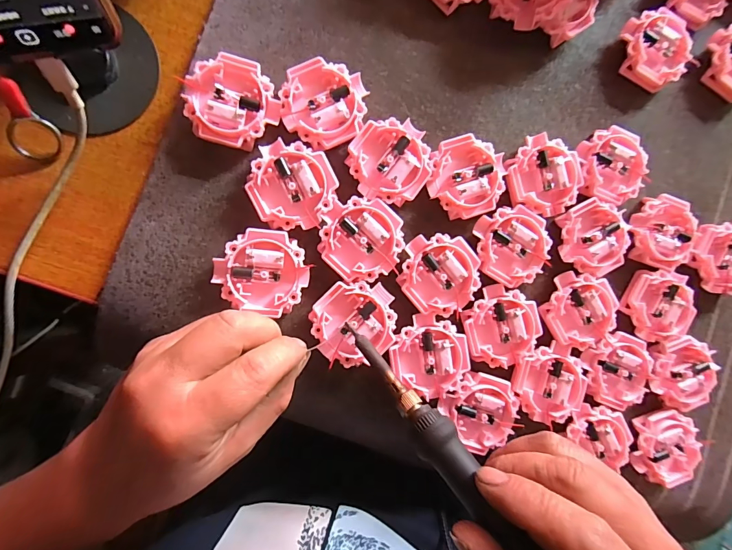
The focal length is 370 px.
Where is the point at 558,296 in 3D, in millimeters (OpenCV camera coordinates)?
(134, 15, 258)

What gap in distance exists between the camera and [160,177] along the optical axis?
0.23 m

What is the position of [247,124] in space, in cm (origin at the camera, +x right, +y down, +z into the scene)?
(-7.1, -9.1, 22.3)

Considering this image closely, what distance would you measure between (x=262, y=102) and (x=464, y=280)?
169mm

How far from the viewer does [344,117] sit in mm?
233

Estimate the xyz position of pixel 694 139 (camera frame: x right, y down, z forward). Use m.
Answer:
(0.260, -0.107, 0.293)

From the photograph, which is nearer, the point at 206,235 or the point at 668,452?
the point at 206,235

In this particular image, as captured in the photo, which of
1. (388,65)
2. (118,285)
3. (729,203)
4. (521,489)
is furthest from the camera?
(729,203)

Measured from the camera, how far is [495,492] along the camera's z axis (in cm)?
15.2

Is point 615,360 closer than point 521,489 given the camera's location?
No

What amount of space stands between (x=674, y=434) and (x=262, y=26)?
40.4 centimetres

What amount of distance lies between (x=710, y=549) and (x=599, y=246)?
134.4 centimetres

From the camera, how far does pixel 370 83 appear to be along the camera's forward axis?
0.25 m

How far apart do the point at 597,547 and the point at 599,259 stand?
18.9 centimetres

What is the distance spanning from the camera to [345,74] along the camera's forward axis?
234mm

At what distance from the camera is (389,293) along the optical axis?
23.9cm

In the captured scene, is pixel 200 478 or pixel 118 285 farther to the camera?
pixel 118 285

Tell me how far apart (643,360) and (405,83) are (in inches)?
10.19

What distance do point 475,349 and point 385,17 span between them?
0.760 feet

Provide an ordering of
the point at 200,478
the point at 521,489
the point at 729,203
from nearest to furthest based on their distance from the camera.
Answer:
the point at 521,489 < the point at 200,478 < the point at 729,203

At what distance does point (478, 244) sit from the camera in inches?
9.86

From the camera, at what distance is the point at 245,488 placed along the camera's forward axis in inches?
11.73

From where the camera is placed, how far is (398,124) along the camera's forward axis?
0.24m
